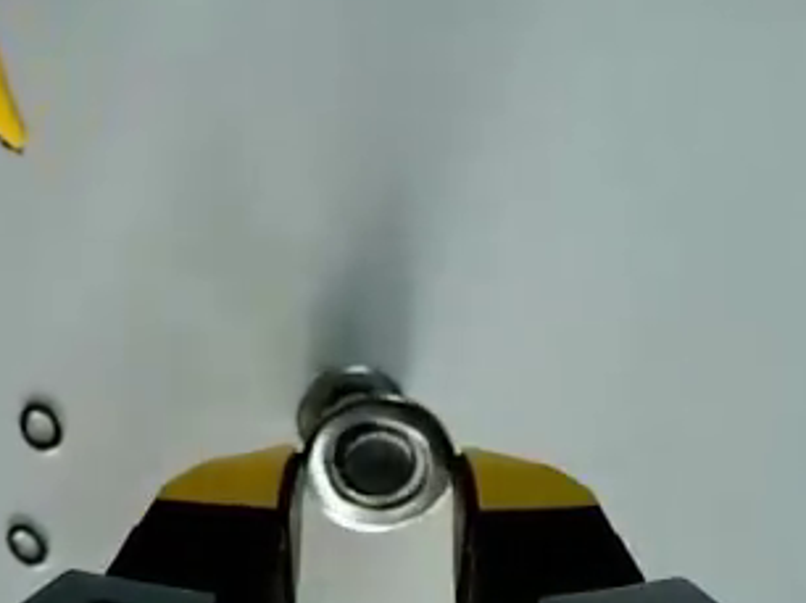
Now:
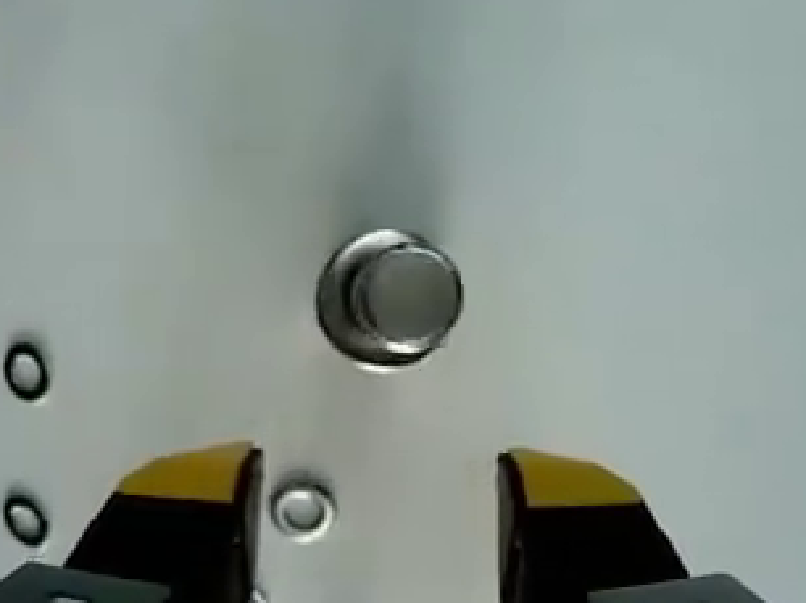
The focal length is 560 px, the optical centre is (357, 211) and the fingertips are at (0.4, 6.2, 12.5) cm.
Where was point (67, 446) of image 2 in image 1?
[71, 488]
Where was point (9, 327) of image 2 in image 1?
[24, 389]
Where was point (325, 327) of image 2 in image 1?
[301, 434]
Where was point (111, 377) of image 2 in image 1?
[113, 440]
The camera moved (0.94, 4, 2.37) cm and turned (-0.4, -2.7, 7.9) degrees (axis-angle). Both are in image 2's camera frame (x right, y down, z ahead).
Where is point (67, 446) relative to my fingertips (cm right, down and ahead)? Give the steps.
In image 1: (71, 488)
Lens distortion: large, but it has little effect on this depth
Corrected for the turn = (71, 488) rotated by (0.4, 2.7, -7.9) degrees = (143, 511)
Shift in x = 143 - 67 = 76 px
Pixels from centre = 143 - 357 = -214 px
Depth = (focal length · move right - pixels from centre · move ahead) / shift = (560 · 0.94 - (-214) · 2.37) / 76 = (526.4 - (-507.18)) / 76 = 1033.58 / 76 = 13.6 cm
Right of the camera ≈ -8.4 cm
Down from the camera ≈ 6.8 cm
Offset = (right, down, depth) - fingertips = (-8.4, 6.8, 13.6) - (0.4, 6.2, 12.5) = (-8.8, 0.6, 1.1) cm
Between the fingers? no
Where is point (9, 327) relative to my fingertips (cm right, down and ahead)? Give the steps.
In image 1: (24, 389)
Lens distortion: too large to triangulate
Depth ≈ 15.1 cm
Right of the camera ≈ -11.1 cm
Down from the camera ≈ 3.7 cm
Offset = (right, down, depth) - fingertips = (-11.1, 3.7, 15.1) - (0.4, 6.2, 12.5) = (-11.5, -2.5, 2.6) cm
Between the fingers? no
